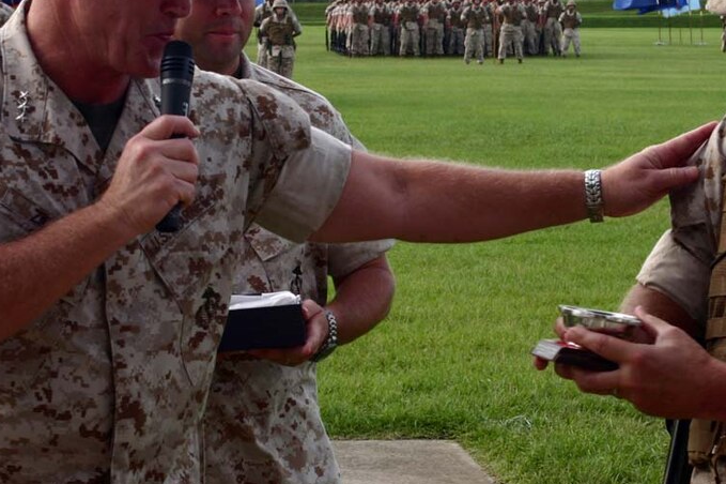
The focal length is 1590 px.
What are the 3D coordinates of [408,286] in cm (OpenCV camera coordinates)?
(33, 32, 1158)

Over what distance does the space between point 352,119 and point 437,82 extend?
1181 cm

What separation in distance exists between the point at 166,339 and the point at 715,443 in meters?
1.18

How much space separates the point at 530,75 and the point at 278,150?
3676cm

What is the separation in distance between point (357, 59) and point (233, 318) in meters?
47.0

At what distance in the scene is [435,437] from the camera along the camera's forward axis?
778 centimetres

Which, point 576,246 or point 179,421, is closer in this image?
point 179,421

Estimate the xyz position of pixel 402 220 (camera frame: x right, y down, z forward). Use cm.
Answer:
(10, -5, 391)

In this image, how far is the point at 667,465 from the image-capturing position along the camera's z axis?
364 cm

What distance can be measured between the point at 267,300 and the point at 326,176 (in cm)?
33

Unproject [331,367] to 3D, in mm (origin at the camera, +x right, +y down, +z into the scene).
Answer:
(-176, 712, 9070)

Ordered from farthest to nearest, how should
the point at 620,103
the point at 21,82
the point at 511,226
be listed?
1. the point at 620,103
2. the point at 511,226
3. the point at 21,82

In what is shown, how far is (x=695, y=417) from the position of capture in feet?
10.2

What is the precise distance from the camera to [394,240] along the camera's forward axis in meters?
4.15

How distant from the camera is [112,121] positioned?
3.41 metres

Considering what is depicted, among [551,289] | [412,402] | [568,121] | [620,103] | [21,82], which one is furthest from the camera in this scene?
[620,103]

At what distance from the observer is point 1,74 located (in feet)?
10.7

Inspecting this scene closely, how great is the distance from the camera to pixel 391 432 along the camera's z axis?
7.83m

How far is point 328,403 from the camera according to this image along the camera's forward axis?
8.20 m

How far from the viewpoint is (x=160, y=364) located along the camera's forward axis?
3.31 metres

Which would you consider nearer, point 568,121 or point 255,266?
point 255,266

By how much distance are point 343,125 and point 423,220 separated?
0.62 m

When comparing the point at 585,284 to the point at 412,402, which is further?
the point at 585,284
